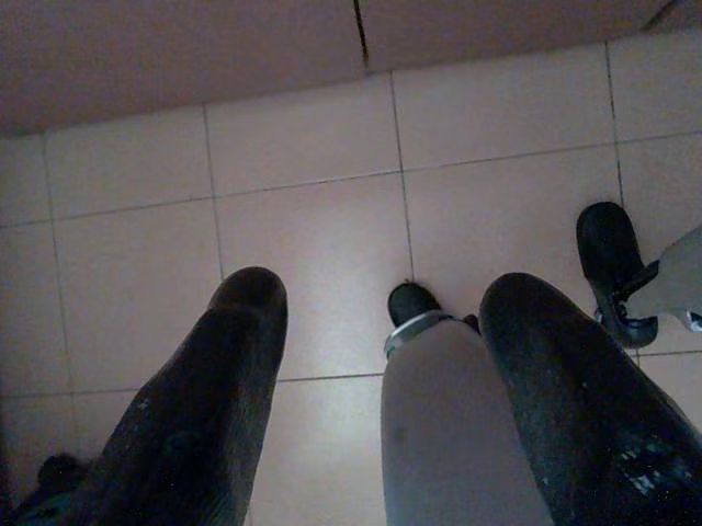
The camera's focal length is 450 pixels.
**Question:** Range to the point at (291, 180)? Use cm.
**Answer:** Roughly 64.0 cm

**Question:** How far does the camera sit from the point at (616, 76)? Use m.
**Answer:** Roughly 0.573 m

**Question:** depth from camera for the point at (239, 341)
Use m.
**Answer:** Roughly 0.072 m

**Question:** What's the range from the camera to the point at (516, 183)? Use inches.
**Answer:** Roughly 23.5 in

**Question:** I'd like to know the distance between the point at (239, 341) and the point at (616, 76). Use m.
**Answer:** Roughly 0.663 m

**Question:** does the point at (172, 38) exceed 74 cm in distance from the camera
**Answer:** No

